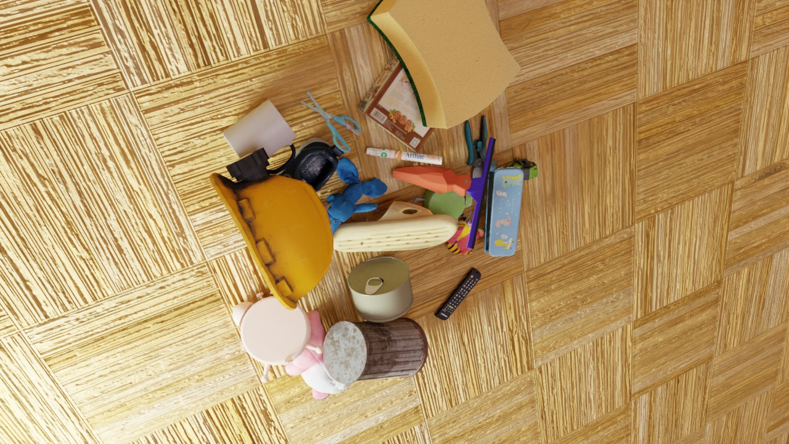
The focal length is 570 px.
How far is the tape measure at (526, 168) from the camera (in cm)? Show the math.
Opposite edges: (514, 161), (536, 177)
Actual size across the view ~ 5.9 cm
Size in the image = sqrt((536 - 514)**2 + (177 - 161)**2) = 27 px
Distance = focal length * actual size / size in the image = 570 * 5.9 / 27 = 124.6 cm
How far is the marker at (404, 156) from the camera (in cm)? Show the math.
Opposite edges: (366, 151), (442, 161)
Actual size across the view ~ 14.8 cm
Size in the image = sqrt((442 - 366)**2 + (161 - 151)**2) = 77 px
Distance = focal length * actual size / size in the image = 570 * 14.8 / 77 = 109.6 cm
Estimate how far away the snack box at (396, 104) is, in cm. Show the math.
Opposite edges: (372, 84), (433, 131)
Actual size across the view ~ 14.4 cm
Size in the image = sqrt((433 - 372)**2 + (131 - 84)**2) = 77 px
Distance = focal length * actual size / size in the image = 570 * 14.4 / 77 = 106.6 cm
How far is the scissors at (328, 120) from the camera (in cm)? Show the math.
Opposite edges: (302, 101), (357, 134)
Actual size across the view ~ 11.3 cm
Size in the image = sqrt((357 - 302)**2 + (134 - 101)**2) = 64 px
Distance = focal length * actual size / size in the image = 570 * 11.3 / 64 = 100.6 cm
